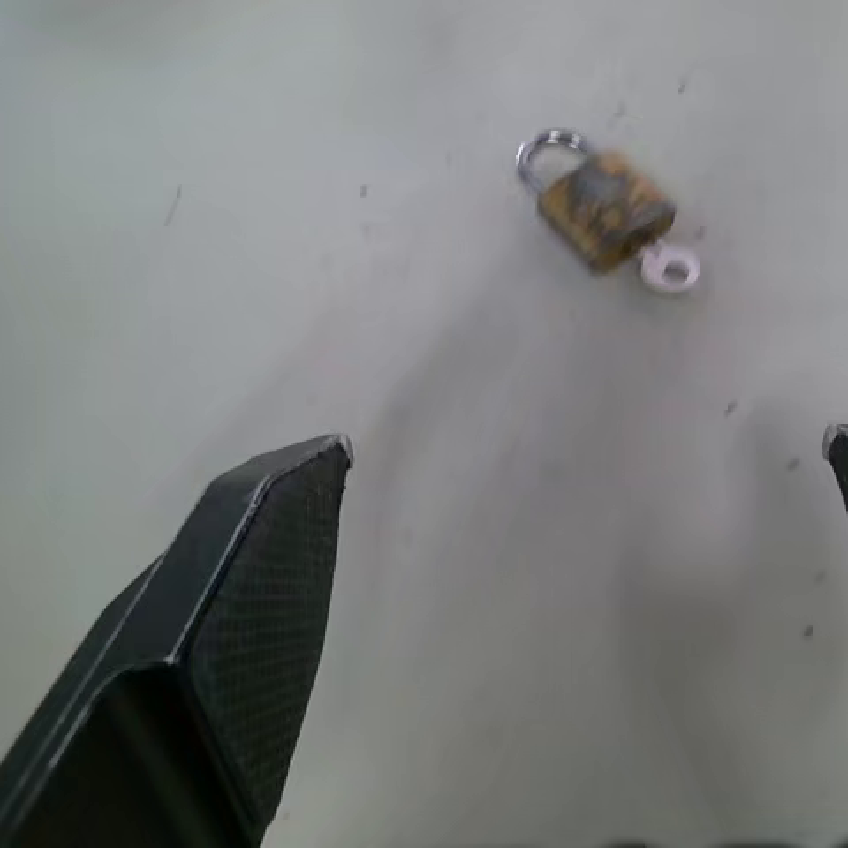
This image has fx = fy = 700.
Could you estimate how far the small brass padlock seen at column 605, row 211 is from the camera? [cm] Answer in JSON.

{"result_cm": 15.1}

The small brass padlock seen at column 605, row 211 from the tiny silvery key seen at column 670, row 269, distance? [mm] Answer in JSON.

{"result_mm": 19}

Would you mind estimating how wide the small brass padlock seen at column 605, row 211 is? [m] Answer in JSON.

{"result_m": 0.023}

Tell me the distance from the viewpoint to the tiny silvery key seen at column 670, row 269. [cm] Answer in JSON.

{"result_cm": 14.8}

